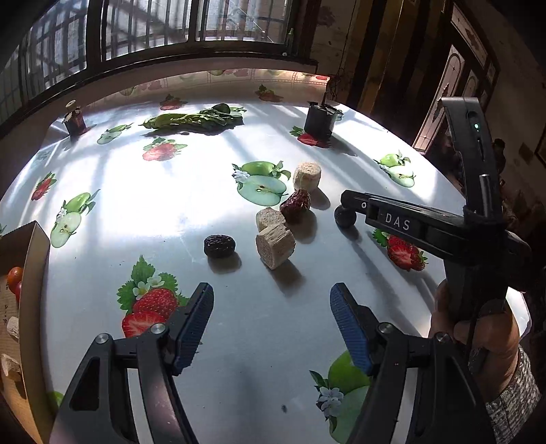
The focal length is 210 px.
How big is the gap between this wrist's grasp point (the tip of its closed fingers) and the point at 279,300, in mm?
40

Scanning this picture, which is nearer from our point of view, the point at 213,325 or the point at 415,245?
the point at 415,245

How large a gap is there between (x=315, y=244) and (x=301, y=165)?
0.321 ft

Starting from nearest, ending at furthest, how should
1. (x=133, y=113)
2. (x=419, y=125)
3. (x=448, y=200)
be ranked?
(x=448, y=200)
(x=133, y=113)
(x=419, y=125)

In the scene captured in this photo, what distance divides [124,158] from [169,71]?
3.116 ft

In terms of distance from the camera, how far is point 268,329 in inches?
5.78

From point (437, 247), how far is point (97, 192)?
352 mm

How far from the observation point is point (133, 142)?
29.5 cm

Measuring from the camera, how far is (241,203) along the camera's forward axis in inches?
8.94

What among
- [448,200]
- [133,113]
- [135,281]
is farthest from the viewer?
[133,113]

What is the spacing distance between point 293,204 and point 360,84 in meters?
1.368

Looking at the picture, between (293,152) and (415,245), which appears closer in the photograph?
(415,245)

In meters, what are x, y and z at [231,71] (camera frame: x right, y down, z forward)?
(-0.112, -0.438, 0.450)

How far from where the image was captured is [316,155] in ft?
1.058

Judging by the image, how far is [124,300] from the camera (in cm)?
13.8

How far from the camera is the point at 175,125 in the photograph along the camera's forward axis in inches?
13.37

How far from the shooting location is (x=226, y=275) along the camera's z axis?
17.1cm

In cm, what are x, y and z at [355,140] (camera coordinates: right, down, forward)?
(17.9, -19.2, 39.7)

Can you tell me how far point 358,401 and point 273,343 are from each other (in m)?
0.086

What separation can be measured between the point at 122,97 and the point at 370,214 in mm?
665

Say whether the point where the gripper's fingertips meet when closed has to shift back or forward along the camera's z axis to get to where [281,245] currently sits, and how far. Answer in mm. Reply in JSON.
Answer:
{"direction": "forward", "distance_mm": 36}

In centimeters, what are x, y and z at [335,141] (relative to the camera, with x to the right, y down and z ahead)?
(12.5, -17.6, 37.7)

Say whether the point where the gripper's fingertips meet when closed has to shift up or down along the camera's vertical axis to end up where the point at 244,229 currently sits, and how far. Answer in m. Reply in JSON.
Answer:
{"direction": "up", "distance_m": 0.035}

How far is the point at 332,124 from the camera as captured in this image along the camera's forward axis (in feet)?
1.160

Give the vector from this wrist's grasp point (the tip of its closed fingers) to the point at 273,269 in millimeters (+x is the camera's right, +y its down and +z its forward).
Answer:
(2, 0, 51)

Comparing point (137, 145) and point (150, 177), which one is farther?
point (137, 145)

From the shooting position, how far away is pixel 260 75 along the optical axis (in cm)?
47.8
